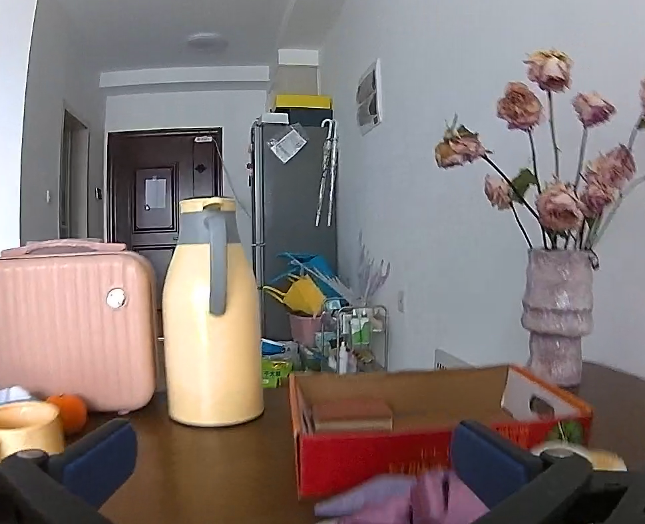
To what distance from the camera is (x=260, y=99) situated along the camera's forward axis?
4.840 m

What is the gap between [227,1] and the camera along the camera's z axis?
10.207 ft

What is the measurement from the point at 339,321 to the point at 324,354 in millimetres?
291

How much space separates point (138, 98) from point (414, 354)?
3.973 m

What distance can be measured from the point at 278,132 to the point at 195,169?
1821mm

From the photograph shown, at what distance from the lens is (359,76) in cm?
276.2

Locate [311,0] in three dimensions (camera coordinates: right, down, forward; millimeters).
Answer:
(-51, -1761, 3032)

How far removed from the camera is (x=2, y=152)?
2.436m

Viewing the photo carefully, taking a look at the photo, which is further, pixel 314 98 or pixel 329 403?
pixel 314 98

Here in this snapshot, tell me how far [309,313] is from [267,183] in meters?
0.976

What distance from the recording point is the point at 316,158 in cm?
333.5

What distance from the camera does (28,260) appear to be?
617 mm

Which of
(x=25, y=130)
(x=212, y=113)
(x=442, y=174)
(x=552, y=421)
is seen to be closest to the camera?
(x=552, y=421)

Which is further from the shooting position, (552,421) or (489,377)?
(489,377)

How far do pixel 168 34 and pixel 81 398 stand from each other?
3707 millimetres

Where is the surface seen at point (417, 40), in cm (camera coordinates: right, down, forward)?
(40.0, -92.3, 190.3)

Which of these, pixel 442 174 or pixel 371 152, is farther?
pixel 371 152

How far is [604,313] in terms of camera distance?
0.950 metres

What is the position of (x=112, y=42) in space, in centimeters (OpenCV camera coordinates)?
(-171.1, -185.7, 360.2)

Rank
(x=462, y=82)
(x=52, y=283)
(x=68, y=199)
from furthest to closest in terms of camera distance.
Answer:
(x=68, y=199) > (x=462, y=82) > (x=52, y=283)

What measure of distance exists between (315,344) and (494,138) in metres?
1.696

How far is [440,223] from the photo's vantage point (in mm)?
1818

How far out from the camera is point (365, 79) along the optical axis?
2583 millimetres
